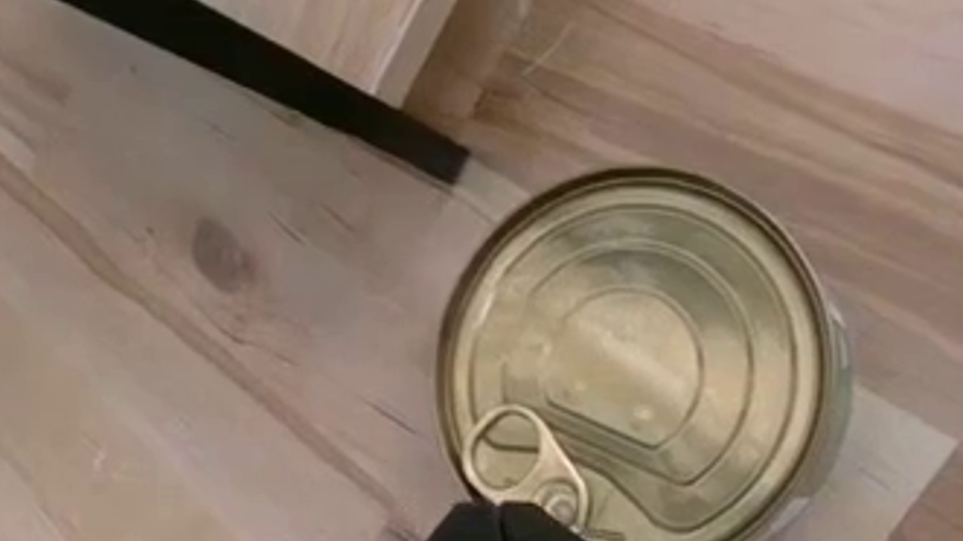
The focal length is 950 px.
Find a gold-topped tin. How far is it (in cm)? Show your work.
Location: (647, 373)
Opposite edges: (460, 274), (835, 455)
Apparent size = √((835 − 460)² + (455 − 274)²) = 416 px
True size ≈ 8.7 cm
Depth = focal length × true size / apparent size = 950 × 8.7 / 416 = 19.9 cm
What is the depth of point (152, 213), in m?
0.321
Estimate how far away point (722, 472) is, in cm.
18.5
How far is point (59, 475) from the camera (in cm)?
33.4
